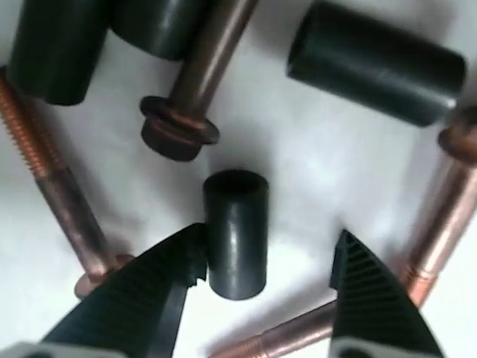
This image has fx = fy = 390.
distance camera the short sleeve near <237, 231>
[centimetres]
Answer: 11.9 centimetres
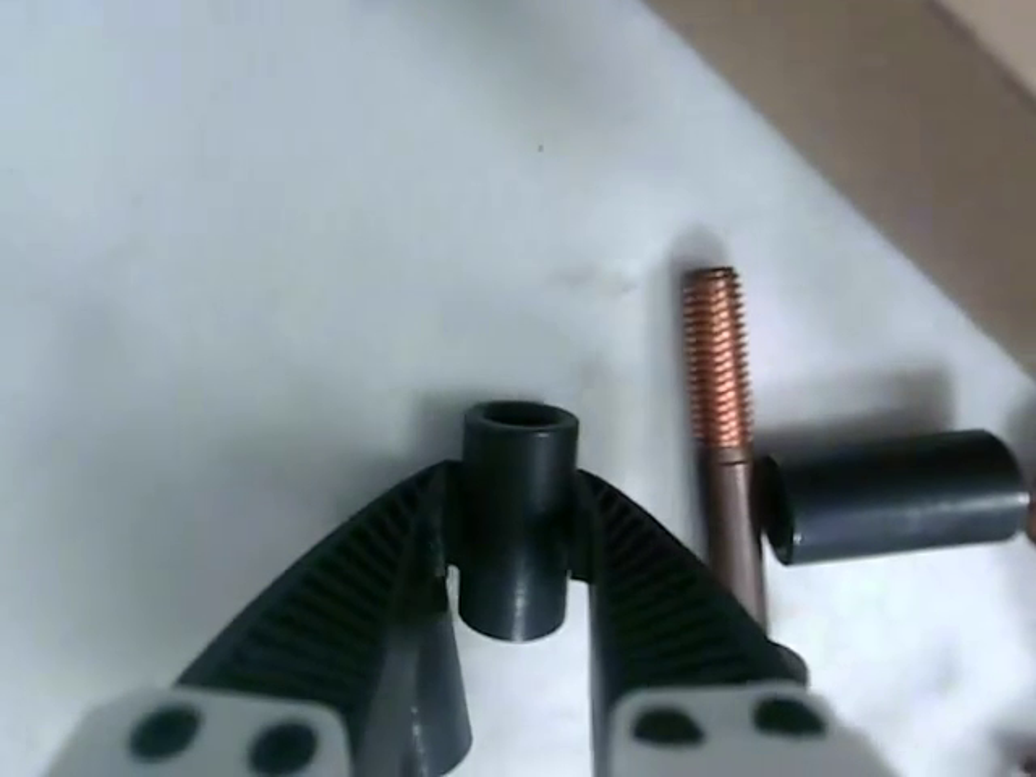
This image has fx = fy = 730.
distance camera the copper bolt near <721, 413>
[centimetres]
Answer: 11.1 centimetres
